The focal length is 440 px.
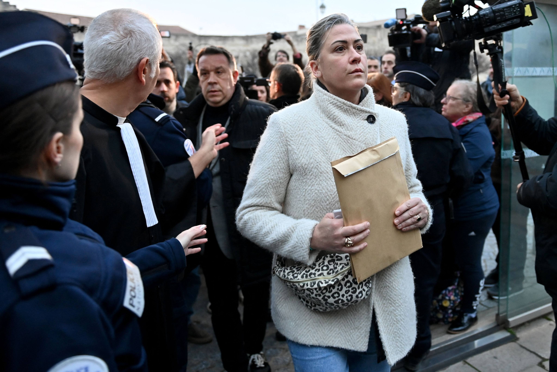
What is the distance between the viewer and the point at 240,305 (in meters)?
4.04

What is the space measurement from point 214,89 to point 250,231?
1.37m

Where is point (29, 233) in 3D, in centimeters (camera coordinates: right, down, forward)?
(-44, 8, 78)

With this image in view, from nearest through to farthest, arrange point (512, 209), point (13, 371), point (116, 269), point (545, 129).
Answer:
1. point (13, 371)
2. point (116, 269)
3. point (545, 129)
4. point (512, 209)

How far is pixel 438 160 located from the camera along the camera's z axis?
2.81m

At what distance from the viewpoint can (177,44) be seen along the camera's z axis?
14773 mm

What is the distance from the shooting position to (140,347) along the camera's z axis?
968mm

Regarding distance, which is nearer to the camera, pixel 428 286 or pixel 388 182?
pixel 388 182

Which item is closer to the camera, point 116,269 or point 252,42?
point 116,269

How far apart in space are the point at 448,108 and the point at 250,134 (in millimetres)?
1801

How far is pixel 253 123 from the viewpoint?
9.14 ft

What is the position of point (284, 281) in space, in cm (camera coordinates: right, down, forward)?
(2, 37, 169)

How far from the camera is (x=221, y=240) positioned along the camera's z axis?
8.85 ft

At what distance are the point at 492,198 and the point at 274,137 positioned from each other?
2.42m

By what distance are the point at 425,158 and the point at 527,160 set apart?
112cm

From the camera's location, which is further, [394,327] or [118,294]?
[394,327]

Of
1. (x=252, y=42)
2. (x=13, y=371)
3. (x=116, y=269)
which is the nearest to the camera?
(x=13, y=371)

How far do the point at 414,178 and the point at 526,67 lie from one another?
6.07 feet

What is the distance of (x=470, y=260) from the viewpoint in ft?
11.0

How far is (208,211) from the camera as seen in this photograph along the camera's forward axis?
8.99 ft

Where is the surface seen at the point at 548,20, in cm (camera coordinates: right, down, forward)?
(195, -119, 317)

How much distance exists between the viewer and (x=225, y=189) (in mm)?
2670

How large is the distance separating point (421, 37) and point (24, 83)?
14.0ft
